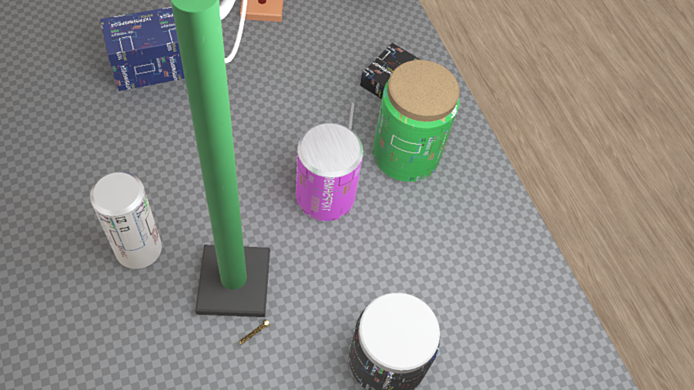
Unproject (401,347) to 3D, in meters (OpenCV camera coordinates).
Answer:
(0.054, 0.149, 0.688)

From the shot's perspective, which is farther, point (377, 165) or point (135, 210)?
point (377, 165)

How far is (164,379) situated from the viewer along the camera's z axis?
74.9 cm

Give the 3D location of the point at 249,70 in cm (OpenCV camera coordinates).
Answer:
(-13.5, -17.3, 97.6)

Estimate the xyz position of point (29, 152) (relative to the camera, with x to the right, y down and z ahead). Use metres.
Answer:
(-0.398, -0.054, 0.879)

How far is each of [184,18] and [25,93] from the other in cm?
59.1

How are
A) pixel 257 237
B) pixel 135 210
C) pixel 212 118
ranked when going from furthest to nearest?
1. pixel 257 237
2. pixel 135 210
3. pixel 212 118

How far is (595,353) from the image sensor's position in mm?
803

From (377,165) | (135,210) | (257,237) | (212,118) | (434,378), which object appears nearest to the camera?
(212,118)

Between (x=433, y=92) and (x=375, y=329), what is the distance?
0.917 ft

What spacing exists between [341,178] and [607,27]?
1.749 meters

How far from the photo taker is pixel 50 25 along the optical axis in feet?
3.244

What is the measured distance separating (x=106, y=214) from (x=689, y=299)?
154.3 cm

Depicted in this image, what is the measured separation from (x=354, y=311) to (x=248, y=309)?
0.398ft

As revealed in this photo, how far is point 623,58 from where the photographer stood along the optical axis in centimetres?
216.2

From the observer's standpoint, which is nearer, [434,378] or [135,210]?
[135,210]

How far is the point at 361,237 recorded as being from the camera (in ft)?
2.808

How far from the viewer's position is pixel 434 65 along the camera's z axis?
0.819 meters

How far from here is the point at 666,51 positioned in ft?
7.195

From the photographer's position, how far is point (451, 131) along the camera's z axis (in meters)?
0.949

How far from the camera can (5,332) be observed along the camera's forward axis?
0.761 meters

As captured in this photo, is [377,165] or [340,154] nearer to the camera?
[340,154]
